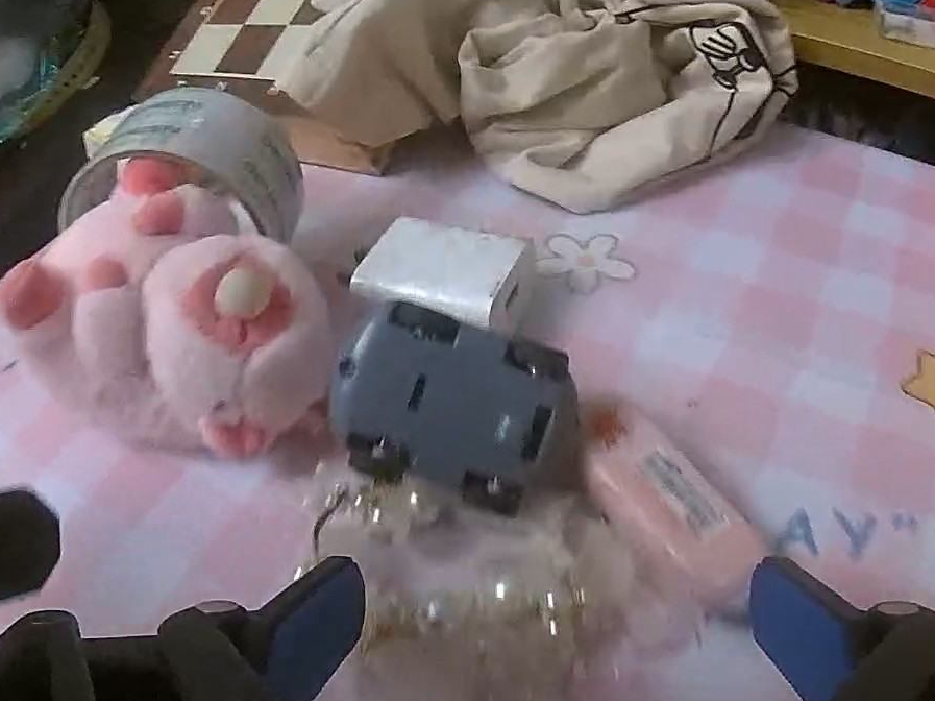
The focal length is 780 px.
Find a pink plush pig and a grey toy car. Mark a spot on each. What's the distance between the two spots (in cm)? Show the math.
Pink plush pig: at (169, 327), depth ≈ 18.9 cm
Grey toy car: at (464, 407), depth ≈ 18.5 cm
Offset across the image ≈ 8.3 cm
Depth offset = 18.9 − 18.5 = 0.4 cm
Distance = √(offset across the image² + depth offset²) = √(8.3² + 0.4²) = 8.3 cm
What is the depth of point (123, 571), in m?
0.199
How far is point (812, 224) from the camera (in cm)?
30.3
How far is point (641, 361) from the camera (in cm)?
25.1
